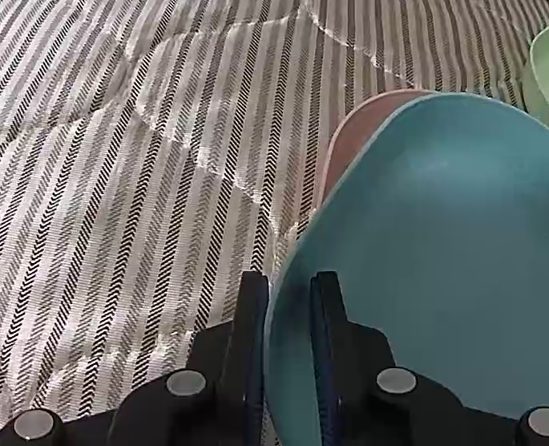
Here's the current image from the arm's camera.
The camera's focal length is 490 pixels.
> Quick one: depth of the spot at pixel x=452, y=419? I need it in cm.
It's roughly 7.2 cm from the lens.
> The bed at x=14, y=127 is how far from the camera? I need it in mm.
Roughly 185 mm.
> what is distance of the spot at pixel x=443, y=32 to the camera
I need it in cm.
The depth is 25.7 cm.
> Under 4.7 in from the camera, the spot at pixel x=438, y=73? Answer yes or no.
No
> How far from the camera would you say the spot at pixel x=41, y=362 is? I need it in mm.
Maybe 148 mm.
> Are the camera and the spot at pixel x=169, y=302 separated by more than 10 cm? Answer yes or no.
Yes
